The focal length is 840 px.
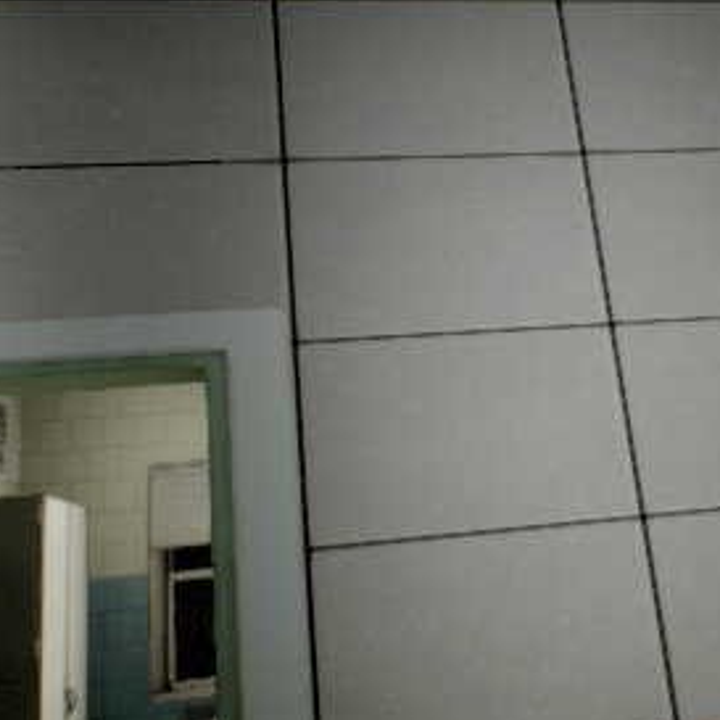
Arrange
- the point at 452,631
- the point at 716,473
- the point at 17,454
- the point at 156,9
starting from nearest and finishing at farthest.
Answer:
1. the point at 452,631
2. the point at 716,473
3. the point at 156,9
4. the point at 17,454

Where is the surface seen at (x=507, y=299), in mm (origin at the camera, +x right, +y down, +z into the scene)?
(383, -162, 2146)

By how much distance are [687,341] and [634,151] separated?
0.55 meters

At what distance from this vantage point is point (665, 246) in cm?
222

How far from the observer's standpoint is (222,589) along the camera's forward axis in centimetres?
193

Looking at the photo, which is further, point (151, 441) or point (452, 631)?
point (151, 441)

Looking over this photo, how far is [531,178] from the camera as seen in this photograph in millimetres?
2230

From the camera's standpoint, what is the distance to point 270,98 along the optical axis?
7.27 ft

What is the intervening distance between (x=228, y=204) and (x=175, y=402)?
5077 mm

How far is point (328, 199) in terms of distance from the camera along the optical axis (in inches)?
85.3

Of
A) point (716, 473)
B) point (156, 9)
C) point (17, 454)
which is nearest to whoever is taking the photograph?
point (716, 473)

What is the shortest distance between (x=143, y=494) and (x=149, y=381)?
494cm

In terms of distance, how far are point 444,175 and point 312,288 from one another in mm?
474

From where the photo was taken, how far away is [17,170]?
2.11m

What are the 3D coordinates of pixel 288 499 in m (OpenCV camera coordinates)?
(-0.16, 0.31, 1.96)

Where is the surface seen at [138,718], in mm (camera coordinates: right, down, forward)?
(-1619, 2623, 6491)

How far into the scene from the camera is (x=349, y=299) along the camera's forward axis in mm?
2109

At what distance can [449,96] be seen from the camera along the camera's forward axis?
2264 millimetres

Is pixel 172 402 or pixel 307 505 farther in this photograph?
pixel 172 402

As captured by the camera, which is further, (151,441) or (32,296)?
(151,441)

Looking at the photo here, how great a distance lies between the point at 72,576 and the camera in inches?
230

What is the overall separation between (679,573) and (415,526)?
0.65 m

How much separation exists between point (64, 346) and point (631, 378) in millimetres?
1385
